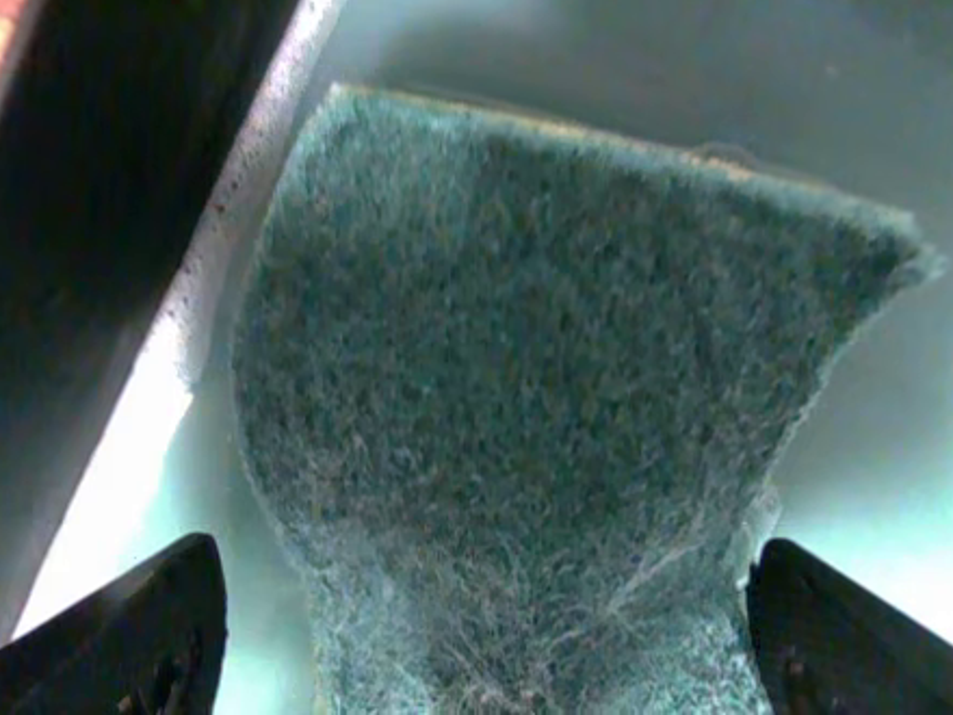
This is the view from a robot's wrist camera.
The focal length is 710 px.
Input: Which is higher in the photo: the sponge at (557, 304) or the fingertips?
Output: the sponge at (557, 304)
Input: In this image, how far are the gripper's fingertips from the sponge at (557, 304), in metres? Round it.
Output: 0.04
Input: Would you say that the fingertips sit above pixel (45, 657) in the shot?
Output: yes
